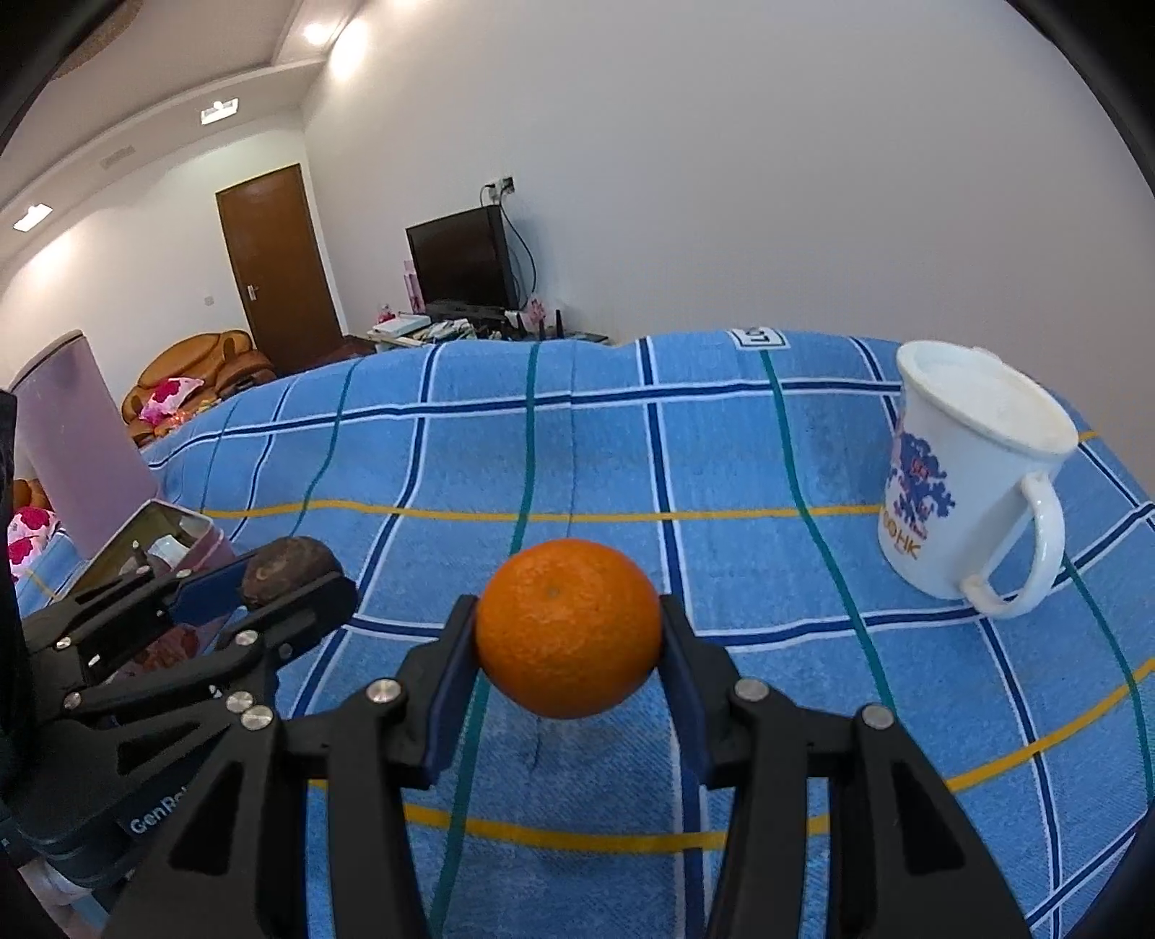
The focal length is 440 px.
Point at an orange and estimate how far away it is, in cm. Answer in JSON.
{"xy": [567, 617], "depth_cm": 9.3}
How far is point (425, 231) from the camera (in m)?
1.751
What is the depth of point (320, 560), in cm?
13.7
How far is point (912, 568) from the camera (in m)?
0.156
